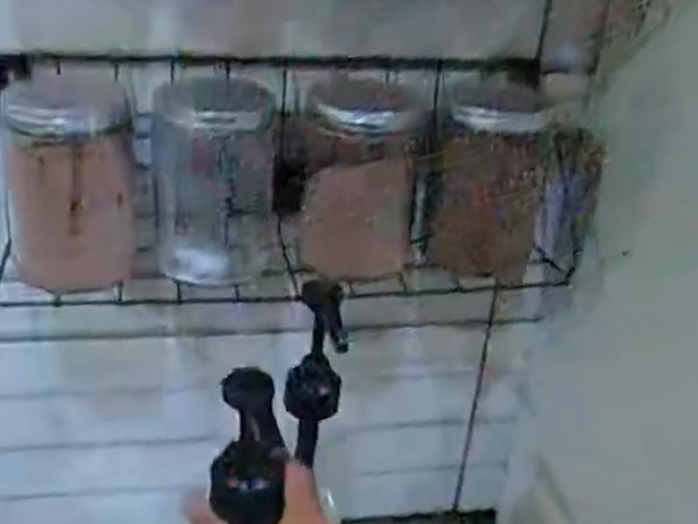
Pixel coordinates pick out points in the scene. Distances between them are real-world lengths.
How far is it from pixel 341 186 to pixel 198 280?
0.139m

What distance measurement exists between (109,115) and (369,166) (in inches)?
8.22

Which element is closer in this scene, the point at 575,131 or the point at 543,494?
the point at 575,131

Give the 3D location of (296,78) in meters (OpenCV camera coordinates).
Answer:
(-0.042, -0.146, 0.678)

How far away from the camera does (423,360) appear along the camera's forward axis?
88.8cm

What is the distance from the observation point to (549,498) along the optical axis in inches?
34.45

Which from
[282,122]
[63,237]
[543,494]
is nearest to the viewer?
[63,237]

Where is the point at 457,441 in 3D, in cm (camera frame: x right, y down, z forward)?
(11.7, 19.5, 93.7)

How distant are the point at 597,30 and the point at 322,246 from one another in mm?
284

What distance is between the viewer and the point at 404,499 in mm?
972

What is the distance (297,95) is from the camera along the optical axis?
0.681 meters

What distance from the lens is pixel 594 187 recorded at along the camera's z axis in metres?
0.751

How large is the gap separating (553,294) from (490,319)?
7.1 cm

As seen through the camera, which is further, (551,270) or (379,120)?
(551,270)

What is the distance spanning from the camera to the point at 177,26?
2.158ft

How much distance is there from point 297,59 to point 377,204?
0.431 feet

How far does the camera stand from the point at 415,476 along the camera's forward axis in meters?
0.962

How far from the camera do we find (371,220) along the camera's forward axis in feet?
2.282

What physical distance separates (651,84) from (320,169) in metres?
0.263

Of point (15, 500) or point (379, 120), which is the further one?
point (15, 500)

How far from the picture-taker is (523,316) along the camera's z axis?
84.4 cm

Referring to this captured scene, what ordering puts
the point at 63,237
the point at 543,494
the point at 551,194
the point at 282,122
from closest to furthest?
1. the point at 63,237
2. the point at 282,122
3. the point at 551,194
4. the point at 543,494

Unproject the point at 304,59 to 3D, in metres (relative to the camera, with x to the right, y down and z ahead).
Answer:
(-0.035, -0.159, 0.672)
